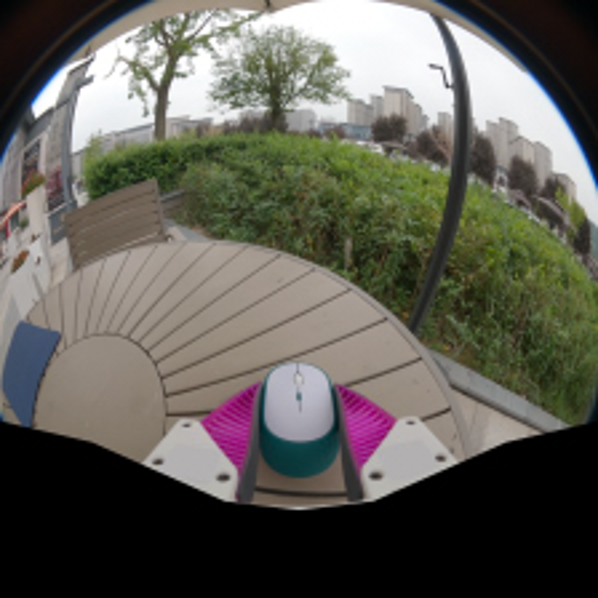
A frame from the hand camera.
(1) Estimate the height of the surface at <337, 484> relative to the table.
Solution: approx. 0 mm
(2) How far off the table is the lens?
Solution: approx. 188 mm
